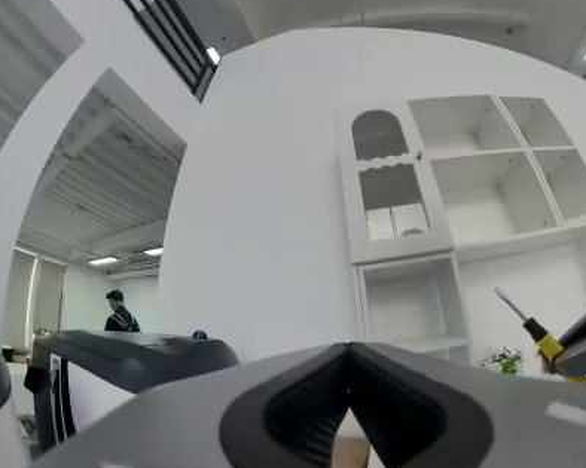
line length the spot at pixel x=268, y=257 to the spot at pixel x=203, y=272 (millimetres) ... 384
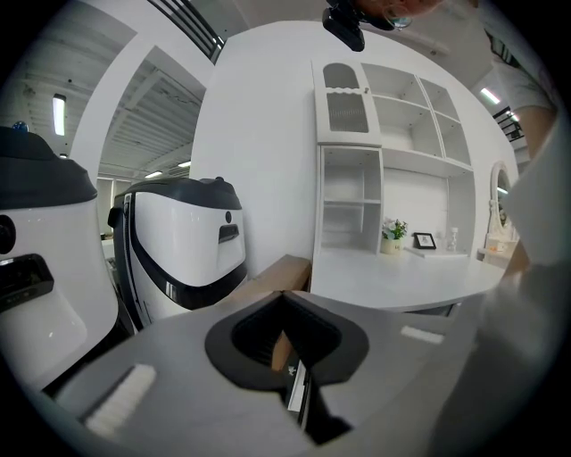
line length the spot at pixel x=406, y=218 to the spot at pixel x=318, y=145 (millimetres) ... 705
